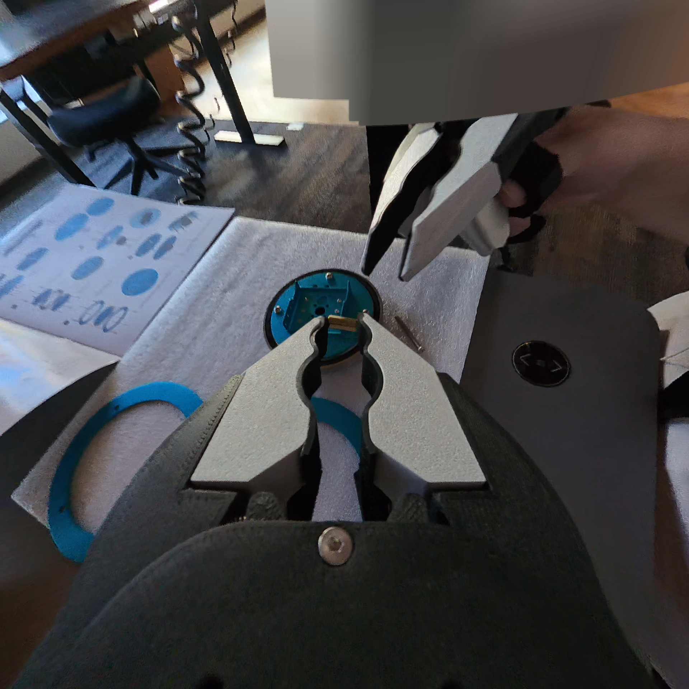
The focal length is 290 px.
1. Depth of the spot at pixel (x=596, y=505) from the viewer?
15.4 centimetres
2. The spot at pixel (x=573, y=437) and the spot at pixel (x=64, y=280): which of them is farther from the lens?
the spot at pixel (x=64, y=280)
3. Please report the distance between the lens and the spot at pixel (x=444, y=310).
22.8 centimetres
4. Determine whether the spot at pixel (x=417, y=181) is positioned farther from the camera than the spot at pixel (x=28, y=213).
no
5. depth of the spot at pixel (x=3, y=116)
205.0 centimetres
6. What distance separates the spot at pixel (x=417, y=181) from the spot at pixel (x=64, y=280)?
39.2 centimetres
